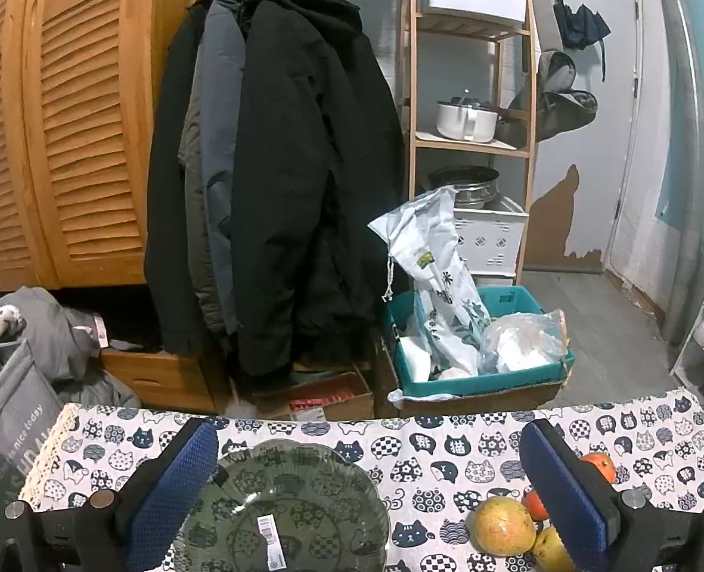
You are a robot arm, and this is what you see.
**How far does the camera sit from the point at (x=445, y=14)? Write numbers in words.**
Six hundred thirty millimetres

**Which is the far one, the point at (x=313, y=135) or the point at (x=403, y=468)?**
The point at (x=313, y=135)

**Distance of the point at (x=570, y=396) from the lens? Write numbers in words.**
Nine hundred ninety-six millimetres

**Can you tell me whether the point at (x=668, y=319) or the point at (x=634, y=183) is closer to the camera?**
The point at (x=668, y=319)

